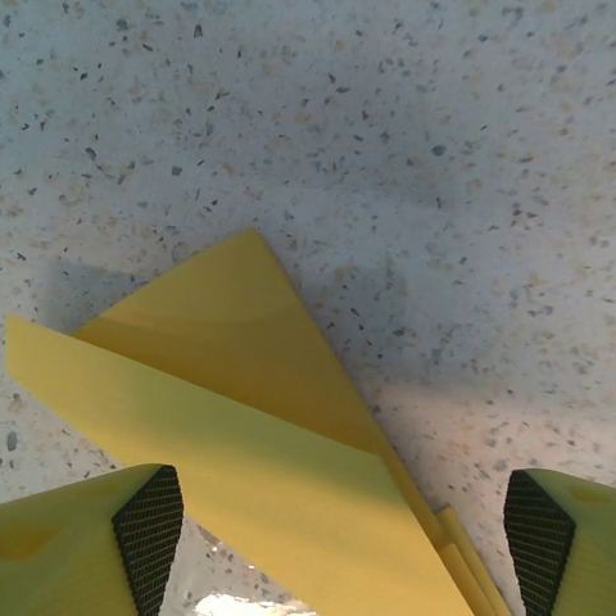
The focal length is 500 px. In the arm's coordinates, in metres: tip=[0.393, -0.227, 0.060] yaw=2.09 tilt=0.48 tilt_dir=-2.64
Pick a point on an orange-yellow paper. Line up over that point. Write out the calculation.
Orange-yellow paper: at (298, 480)
Spot straight below the gripper: (342, 461)
Error right in the image ~ -0.010 m
Error up in the image ~ -0.006 m
Image right, in the arm's axes = (cos(yaw), sin(yaw)) = (cos(2.09), sin(2.09)) = (-0.496, 0.868)
Image up, in the arm's axes = (-sin(yaw), cos(yaw)) = (-0.868, -0.496)
Move = error right * image right + error up * image up = -0.010 * (-0.496, 0.868) + (-0.006) * (-0.868, -0.496) = (0.010, -0.006) m
New position = tip + move = (0.393, -0.227) + (0.010, -0.006) = (0.403, -0.233) m
Distance to move = sqrt(0.010**2 + (-0.006)**2) = 0.012 m
Lined up before moving (within 0.02 m)? 0.012 < 0.02, so yes
